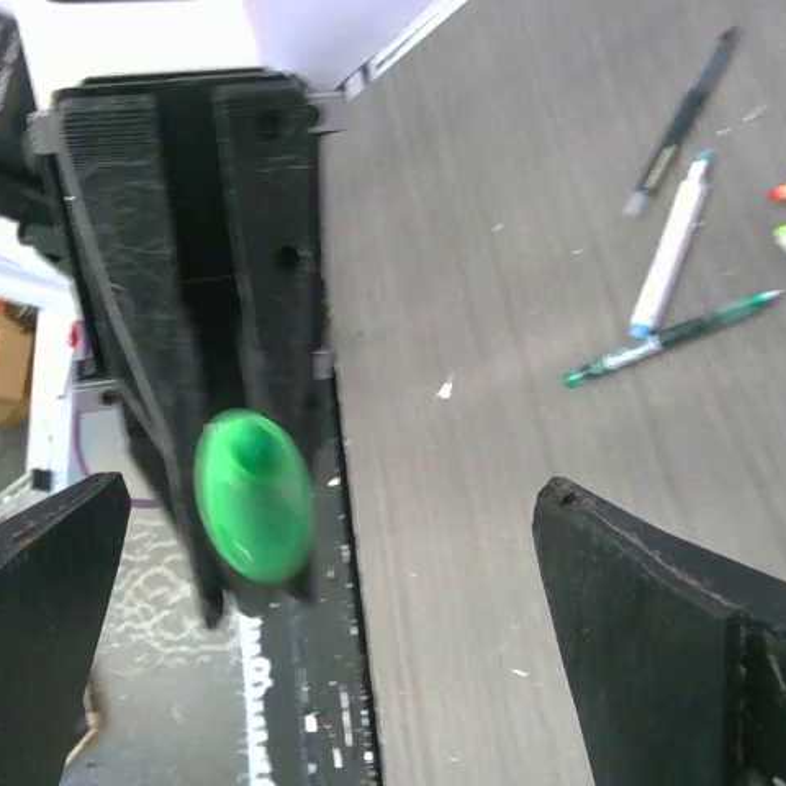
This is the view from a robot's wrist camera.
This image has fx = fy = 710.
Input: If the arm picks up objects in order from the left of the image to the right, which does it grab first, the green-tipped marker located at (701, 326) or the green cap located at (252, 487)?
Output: the green cap
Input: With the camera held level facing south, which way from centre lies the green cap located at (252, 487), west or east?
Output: east
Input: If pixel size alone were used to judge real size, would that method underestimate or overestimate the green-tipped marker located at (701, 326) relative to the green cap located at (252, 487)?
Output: underestimate
